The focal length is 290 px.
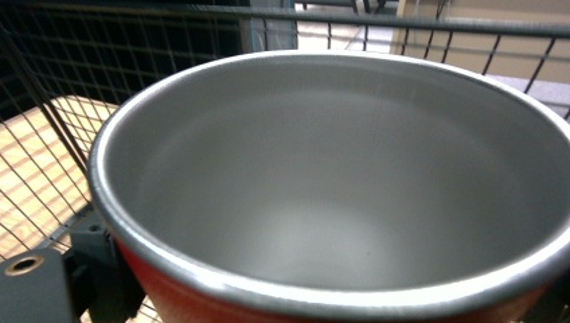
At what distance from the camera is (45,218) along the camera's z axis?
251 millimetres

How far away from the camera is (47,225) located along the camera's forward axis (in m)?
0.245

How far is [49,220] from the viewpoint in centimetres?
24.9

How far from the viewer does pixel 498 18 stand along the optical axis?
41.90 inches

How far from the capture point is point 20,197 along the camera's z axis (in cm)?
27.5

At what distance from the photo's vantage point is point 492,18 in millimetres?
1070

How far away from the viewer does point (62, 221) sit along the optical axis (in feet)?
0.812
